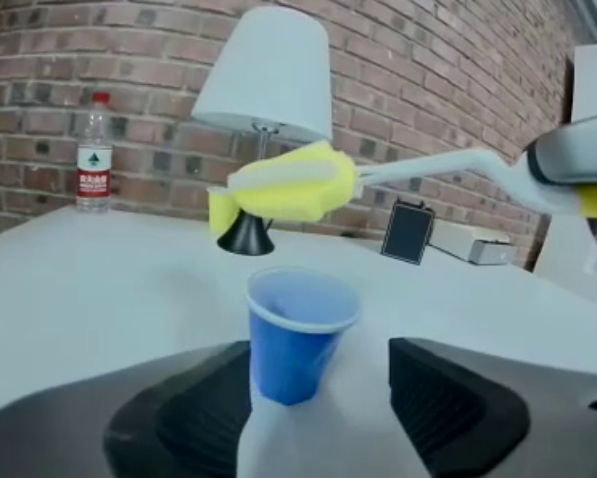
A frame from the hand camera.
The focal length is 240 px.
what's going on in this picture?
a gripper is facing a blue cup on a white table, with a yellow sponge brush held above it and a lamp, a bottle and a brick wall behind.
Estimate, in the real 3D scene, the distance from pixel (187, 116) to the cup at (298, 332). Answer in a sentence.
It's about 48.2 cm.
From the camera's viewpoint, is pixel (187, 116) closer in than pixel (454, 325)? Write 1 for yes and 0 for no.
0
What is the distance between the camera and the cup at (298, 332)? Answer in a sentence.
The camera is 11.6 cm from the cup at (298, 332).
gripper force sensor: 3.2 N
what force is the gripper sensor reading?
3.2 N
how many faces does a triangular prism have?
five faces
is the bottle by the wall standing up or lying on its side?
it's standing upright.
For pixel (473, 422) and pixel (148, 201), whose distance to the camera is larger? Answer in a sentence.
That would be pixel (148, 201).
